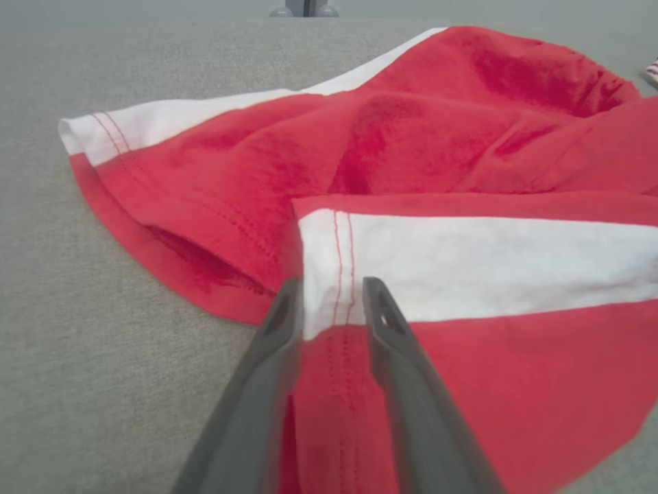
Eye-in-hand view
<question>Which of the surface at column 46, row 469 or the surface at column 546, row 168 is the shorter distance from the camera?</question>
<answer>The surface at column 46, row 469.</answer>
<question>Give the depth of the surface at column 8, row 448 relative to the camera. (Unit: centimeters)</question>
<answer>Approx. 10.1cm.</answer>
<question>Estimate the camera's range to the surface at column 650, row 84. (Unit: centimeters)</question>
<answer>Approx. 29.3cm.</answer>
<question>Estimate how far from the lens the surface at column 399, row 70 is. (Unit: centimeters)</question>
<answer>Approx. 19.7cm.</answer>
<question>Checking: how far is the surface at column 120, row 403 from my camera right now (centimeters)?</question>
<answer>Approx. 11.1cm.</answer>
